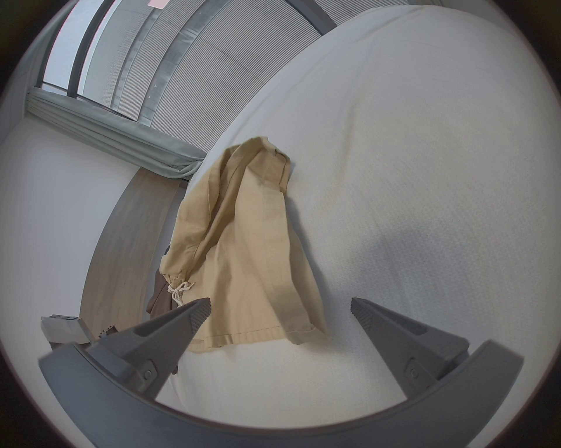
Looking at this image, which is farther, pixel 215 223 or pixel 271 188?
pixel 215 223

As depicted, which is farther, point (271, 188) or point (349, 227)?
point (271, 188)

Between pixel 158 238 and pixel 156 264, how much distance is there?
0.604 ft

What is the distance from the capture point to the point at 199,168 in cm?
110.3

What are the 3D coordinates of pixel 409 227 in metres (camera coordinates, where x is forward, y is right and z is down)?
(0.078, 0.082, 0.002)

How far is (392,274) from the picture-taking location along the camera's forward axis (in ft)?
0.26

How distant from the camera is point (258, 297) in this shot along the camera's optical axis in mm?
154

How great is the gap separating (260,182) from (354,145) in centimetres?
10.4

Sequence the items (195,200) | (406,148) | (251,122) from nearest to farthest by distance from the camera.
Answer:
1. (406,148)
2. (195,200)
3. (251,122)

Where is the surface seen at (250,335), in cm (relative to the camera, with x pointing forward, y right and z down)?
(14.2, -3.3, 12.2)

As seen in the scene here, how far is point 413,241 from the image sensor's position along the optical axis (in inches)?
2.93

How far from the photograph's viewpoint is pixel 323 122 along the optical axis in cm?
17.7

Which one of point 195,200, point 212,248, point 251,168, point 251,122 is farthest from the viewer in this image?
point 251,122

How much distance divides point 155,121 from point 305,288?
4.993 feet

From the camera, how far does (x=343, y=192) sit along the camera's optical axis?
0.12 m

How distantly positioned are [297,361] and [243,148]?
0.741 feet

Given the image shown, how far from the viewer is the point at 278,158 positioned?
181 millimetres

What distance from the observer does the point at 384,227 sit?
91 millimetres

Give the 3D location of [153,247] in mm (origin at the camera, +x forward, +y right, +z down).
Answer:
(823, -840, 151)

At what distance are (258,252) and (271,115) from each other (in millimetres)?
370

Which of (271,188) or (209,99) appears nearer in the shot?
(271,188)

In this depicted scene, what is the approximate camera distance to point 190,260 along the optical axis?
0.28 meters

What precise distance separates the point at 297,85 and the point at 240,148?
317 millimetres
